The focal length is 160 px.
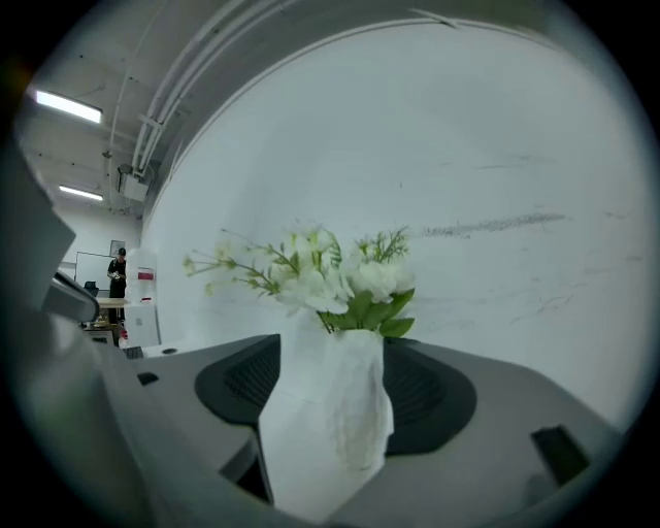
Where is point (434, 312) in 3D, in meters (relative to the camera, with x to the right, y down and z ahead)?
(0.156, 0.077, 0.203)

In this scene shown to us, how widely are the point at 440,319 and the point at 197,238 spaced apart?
2.738 feet

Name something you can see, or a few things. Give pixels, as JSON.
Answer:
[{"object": "flowers", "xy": [330, 272]}, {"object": "vase", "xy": [330, 414]}]

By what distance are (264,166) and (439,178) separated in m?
0.44

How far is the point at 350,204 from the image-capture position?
0.902 ft

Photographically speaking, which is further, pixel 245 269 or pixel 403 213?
pixel 245 269

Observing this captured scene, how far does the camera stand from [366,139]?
272 mm

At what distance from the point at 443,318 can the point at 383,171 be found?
266mm

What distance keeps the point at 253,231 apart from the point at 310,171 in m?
0.21

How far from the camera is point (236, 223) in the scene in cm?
41.6

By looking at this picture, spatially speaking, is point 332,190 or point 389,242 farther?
point 332,190

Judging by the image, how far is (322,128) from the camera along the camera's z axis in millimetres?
323

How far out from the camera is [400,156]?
242mm

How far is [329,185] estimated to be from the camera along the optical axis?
297 millimetres

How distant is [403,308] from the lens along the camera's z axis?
0.22 m

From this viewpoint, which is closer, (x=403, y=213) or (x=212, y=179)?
(x=403, y=213)

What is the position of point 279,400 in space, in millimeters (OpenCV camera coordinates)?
(-125, 340, 296)

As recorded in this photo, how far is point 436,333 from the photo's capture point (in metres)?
0.20
